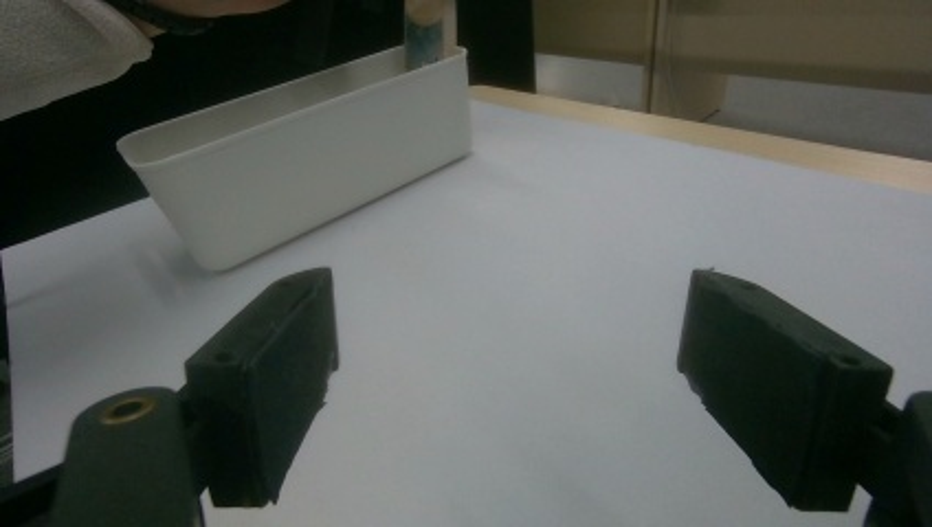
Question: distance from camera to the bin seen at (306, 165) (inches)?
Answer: Close to 14.0 in.

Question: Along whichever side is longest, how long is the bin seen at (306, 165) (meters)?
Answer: 0.256 m, roughly.

